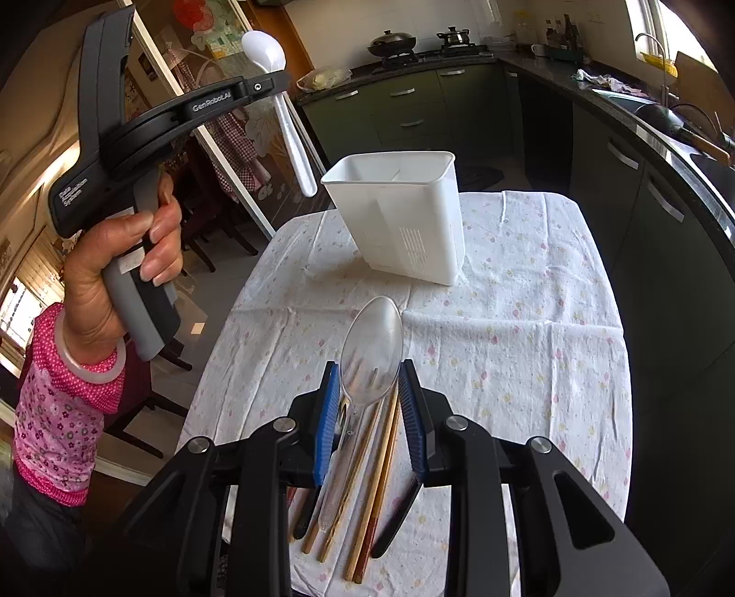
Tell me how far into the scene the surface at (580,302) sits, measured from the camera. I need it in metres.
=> It's roughly 0.270 m from the lens.
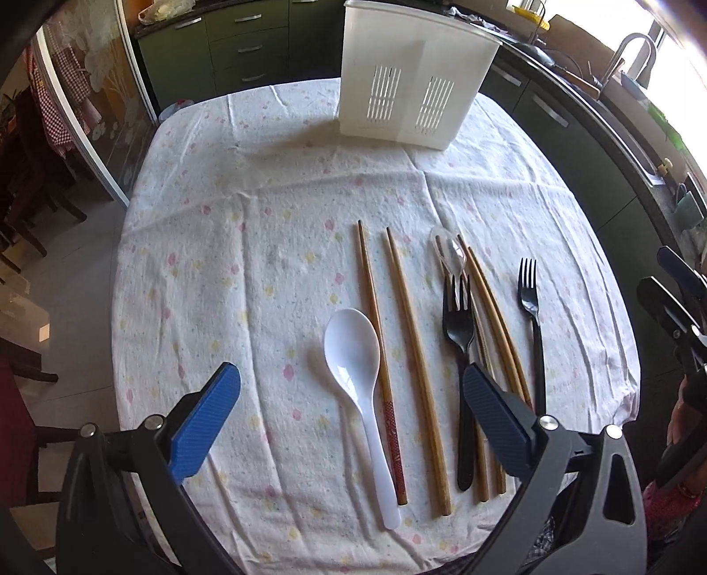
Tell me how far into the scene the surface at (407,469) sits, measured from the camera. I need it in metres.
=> It's roughly 0.160 m from the lens.
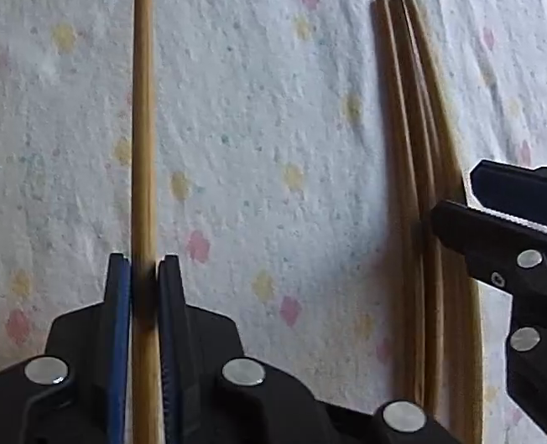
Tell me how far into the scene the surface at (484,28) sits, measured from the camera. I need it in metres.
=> It's roughly 0.192 m from the lens.
